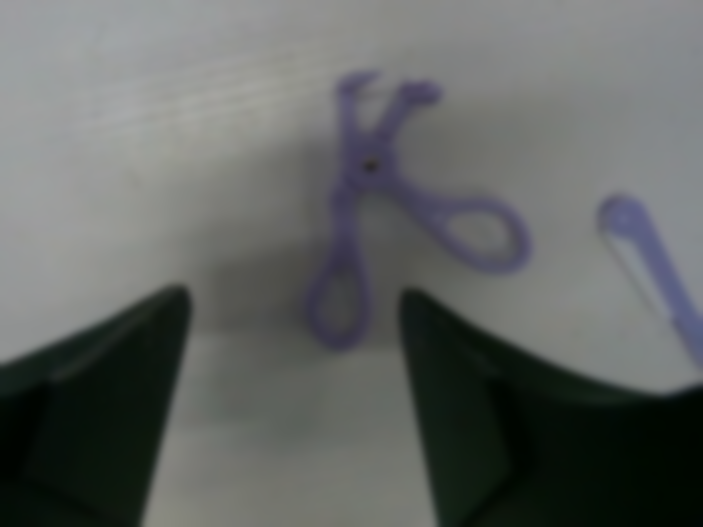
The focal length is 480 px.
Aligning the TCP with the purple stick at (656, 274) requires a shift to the right.
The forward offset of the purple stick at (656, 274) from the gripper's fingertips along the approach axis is 2.5 centimeters.
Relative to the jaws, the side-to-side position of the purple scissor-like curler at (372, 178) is 2.5 centimeters to the right.
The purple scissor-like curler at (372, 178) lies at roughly 15.4 centimeters from the camera.
